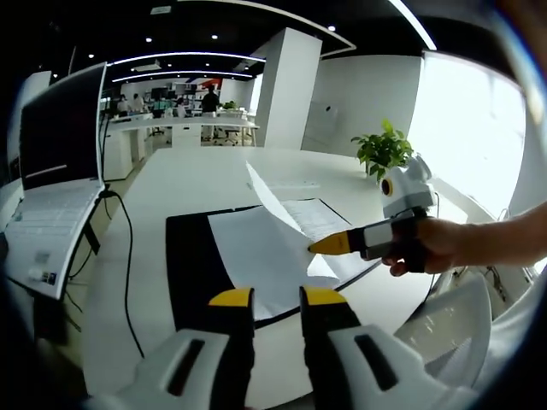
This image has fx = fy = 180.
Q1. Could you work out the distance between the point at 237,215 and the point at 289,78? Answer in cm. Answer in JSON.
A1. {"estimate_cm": 288.9}

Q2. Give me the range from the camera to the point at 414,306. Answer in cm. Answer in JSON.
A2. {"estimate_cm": 26.2}

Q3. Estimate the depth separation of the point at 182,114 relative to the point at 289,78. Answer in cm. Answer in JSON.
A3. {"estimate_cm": 97.3}

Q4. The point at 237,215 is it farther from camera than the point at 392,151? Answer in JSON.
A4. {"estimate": false}

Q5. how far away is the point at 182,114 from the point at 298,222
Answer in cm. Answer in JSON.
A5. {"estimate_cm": 426.6}

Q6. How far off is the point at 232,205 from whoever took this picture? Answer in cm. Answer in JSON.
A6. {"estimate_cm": 50.3}

